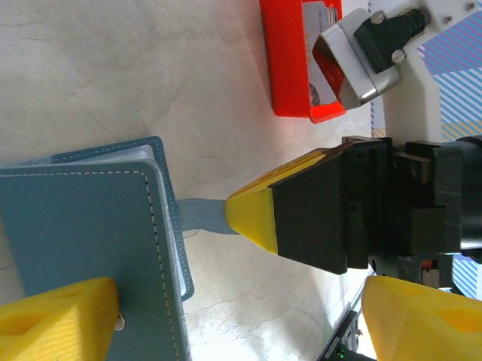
- which direction should the gripper slide sideways so it gets closer to the red tray at 285,60?
- Right.
- So in this frame, is the gripper off to the left or the right of the credit cards at 320,13?
- Left.
- I need the gripper to get away from the credit cards at 320,13. In the image, should it go down or up?
- Down.
